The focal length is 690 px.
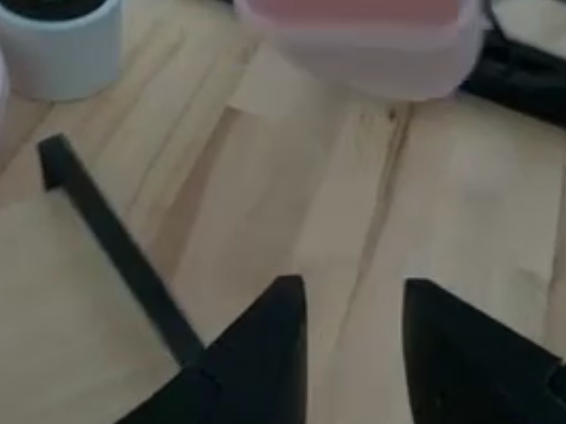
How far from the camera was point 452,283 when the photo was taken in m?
0.49

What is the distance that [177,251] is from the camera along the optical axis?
1.529ft

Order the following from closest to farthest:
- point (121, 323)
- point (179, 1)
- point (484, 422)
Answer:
point (484, 422), point (121, 323), point (179, 1)

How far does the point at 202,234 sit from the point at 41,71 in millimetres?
166

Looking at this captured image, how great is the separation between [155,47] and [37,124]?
0.12 meters

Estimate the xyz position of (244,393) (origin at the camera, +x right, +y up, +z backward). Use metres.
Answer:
(-0.004, -0.018, -0.068)

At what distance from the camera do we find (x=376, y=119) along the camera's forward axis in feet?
1.88

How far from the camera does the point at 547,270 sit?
51.9 centimetres

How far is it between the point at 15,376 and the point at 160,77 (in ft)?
1.12

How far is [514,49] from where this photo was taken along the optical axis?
642mm

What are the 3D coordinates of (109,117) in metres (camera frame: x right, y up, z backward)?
(-0.131, 0.071, -0.519)

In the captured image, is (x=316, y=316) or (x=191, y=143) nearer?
(x=316, y=316)

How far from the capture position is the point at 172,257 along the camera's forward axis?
462 mm

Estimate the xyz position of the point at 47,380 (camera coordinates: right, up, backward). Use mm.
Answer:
(-88, -63, -258)

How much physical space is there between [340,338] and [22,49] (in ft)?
0.97

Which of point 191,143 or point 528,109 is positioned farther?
point 528,109

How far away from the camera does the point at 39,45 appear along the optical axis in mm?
474

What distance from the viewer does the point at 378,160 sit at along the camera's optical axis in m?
0.55

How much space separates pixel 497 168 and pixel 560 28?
0.728 feet

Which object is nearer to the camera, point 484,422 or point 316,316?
point 484,422

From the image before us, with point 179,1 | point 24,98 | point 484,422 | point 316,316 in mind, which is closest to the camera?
point 484,422

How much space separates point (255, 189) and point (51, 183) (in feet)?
0.76

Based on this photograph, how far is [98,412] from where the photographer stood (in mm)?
255
